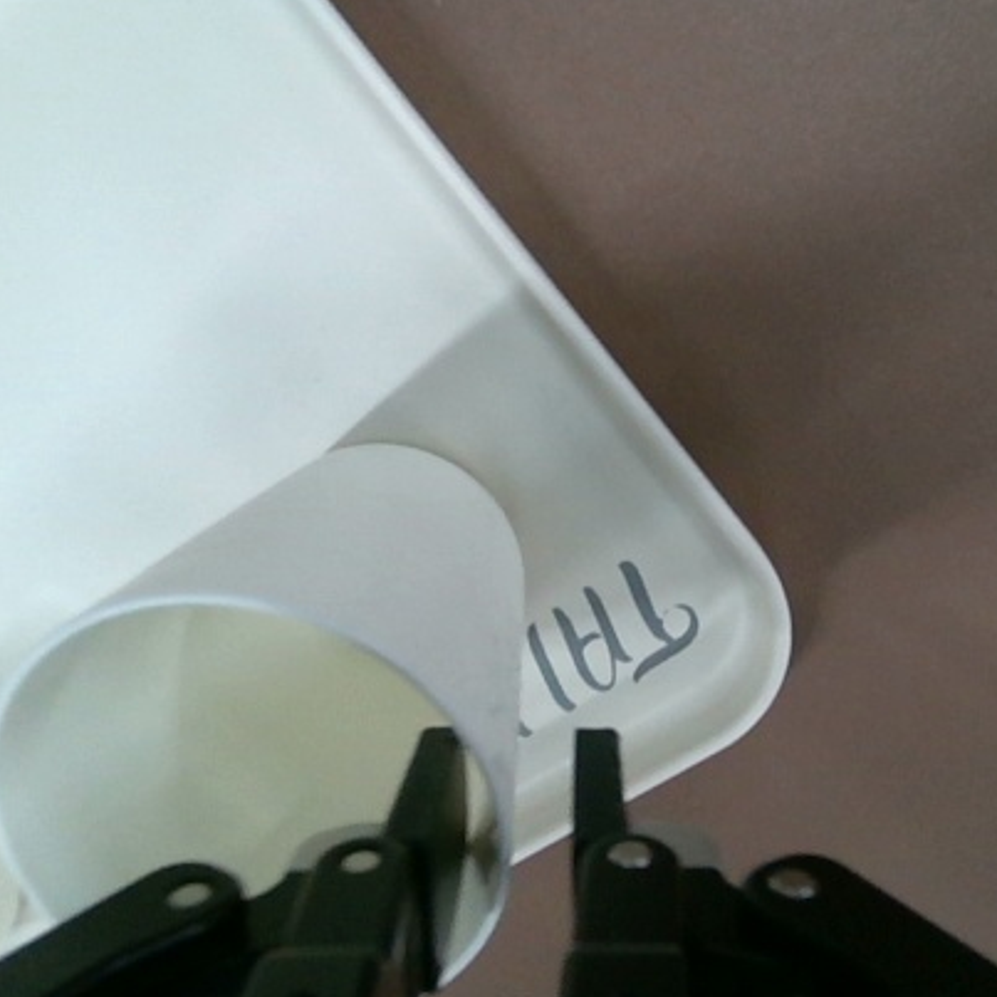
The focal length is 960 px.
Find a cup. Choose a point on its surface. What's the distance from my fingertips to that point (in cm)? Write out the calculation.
Where the fingertips would meet: pixel (516, 780), depth ≈ 16.4 cm
Cup: pixel (231, 713), depth ≈ 18.5 cm
Ahead = object depth - fingertip depth = 18.5 - 16.4 = 2.1 cm
Right of the fingertips ≈ -5.7 cm
Down from the fingertips ≈ -0.5 cm
Total distance = √(ahead² + right² + down²) = √(2.1² + (-5.7)² + (-0.5)²) = 6.1 cm
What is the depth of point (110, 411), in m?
0.21
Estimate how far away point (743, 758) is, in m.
0.22
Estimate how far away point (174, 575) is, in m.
0.14
